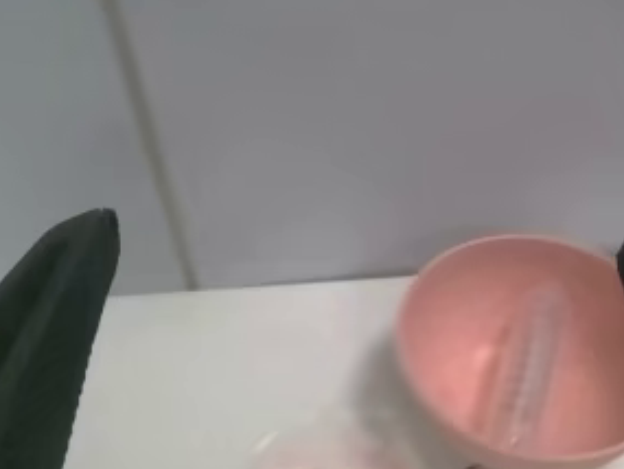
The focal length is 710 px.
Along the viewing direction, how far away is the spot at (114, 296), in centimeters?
50.8 centimeters
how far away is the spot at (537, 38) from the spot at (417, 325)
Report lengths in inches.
6.6 inches
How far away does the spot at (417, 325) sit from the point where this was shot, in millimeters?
401 millimeters
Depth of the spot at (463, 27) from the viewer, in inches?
14.8 inches
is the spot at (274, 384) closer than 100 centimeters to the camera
yes
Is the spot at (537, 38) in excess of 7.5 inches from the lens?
yes
